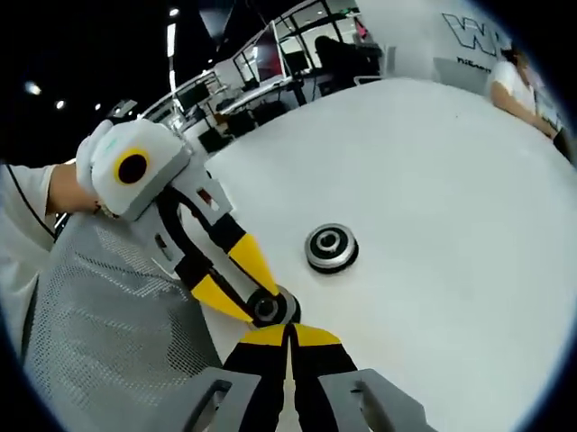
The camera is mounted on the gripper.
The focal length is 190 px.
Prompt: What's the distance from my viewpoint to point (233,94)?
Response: Roughly 3.938 m from the viewpoint.

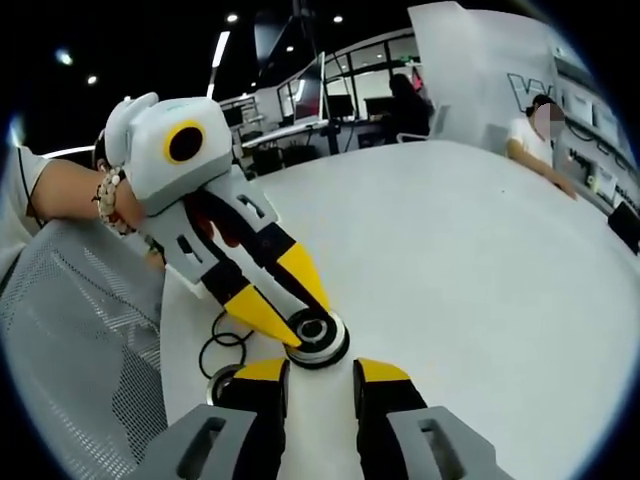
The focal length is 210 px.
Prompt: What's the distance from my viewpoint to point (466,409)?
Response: Roughly 0.081 m from the viewpoint.

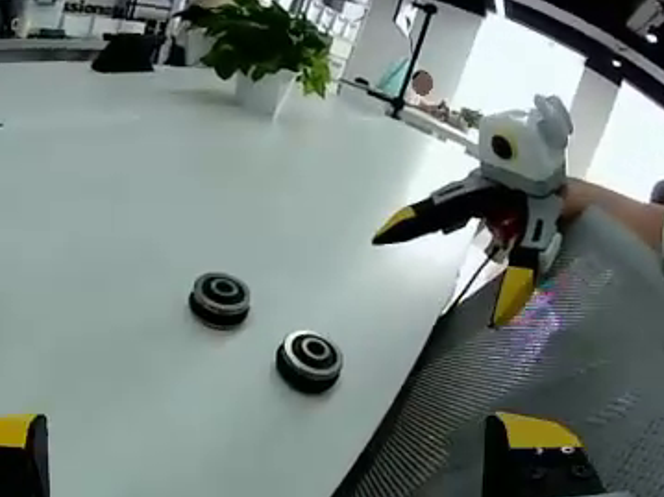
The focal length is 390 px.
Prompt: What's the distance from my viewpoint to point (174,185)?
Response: Roughly 0.419 m from the viewpoint.

